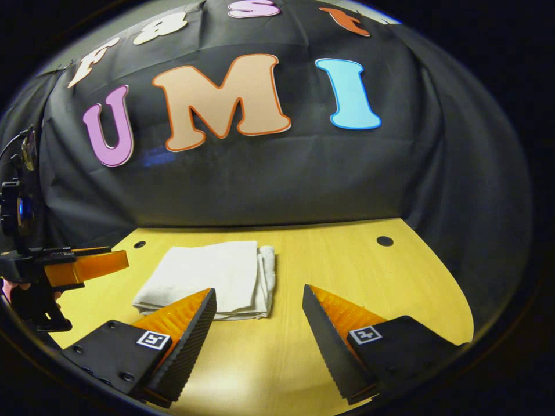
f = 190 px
Question: depth of the surface at (196, 85) relative to the surface at (390, 303), how much more
Measure in inches. Format: JSON
Answer: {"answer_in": 2.8}

Question: How far back from the lens is the surface at (151, 290)? Measure in inches. Format: JSON
Answer: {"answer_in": 12.2}

Question: How far from the camera would you say the surface at (389, 232) is? Measure in inches. Format: JSON
Answer: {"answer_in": 21.4}

